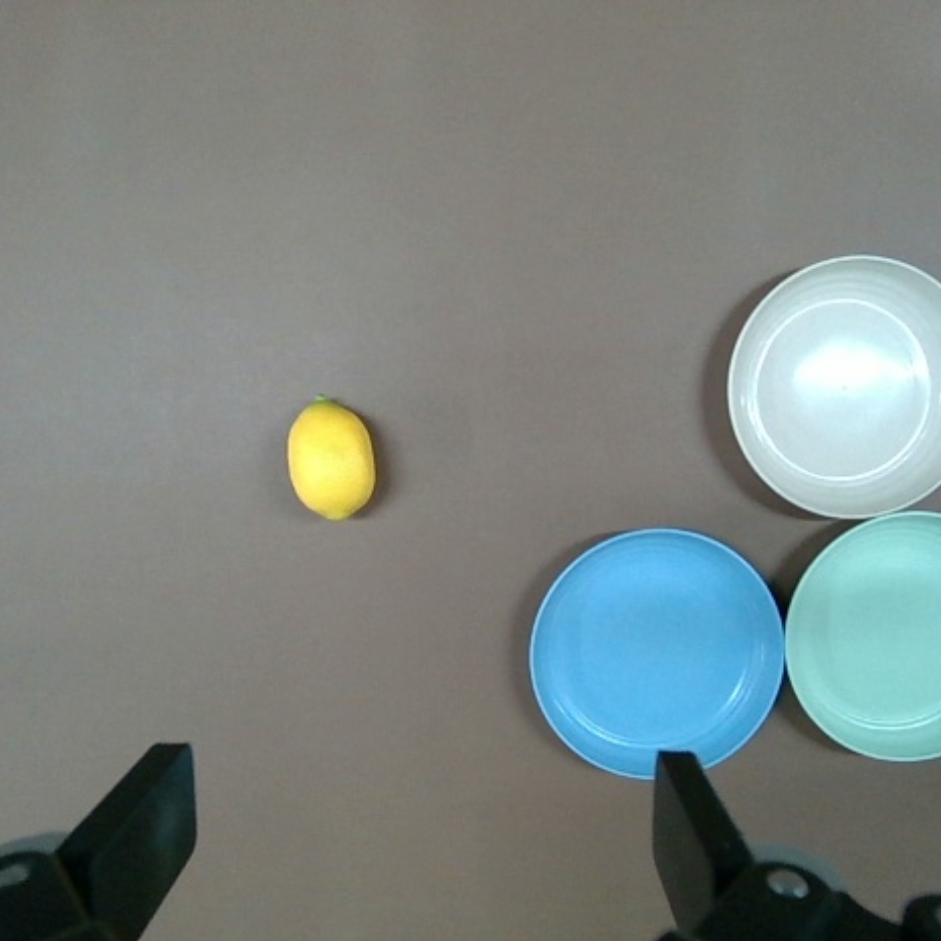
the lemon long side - 9 centimeters
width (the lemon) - 6 centimeters
